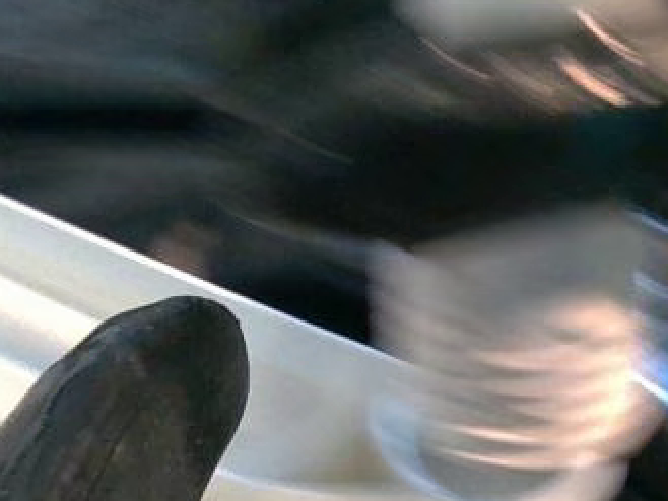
What's the depth of the surface at x=149, y=347 in this frame (inches)? No need to be exact.
Answer: 3
Looking at this photo, what's the depth of the surface at x=197, y=374 (inches)? No need to be exact.
Answer: 3
Depth estimate for the surface at x=110, y=396, please. Use inches. No need to be exact.
Answer: 3
How far into the scene is the surface at x=212, y=449, counting from the camera (inches)? No need to be exact.
Answer: 4
Tell me the distance from the camera to the surface at x=197, y=428. Use inches. No need to be exact.
Answer: 3
What distance is the surface at x=183, y=414 from the camera at (inches)? No need to be exact.
Answer: 3
